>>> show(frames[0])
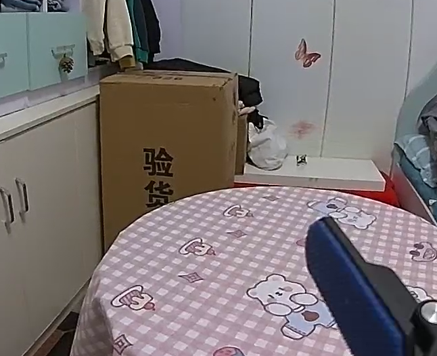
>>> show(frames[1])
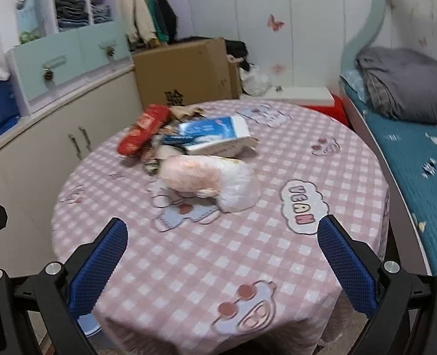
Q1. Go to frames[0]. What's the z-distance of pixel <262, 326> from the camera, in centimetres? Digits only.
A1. 46.2

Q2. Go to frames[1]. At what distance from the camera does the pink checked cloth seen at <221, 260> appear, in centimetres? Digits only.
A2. 23.5

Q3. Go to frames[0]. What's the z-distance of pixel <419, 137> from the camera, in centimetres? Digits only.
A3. 180.7

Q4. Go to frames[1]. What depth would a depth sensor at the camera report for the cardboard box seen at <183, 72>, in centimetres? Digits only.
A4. 107.8

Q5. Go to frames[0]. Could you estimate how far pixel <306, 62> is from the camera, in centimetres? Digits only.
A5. 189.8

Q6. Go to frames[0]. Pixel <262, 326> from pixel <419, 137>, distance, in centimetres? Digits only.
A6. 165.1

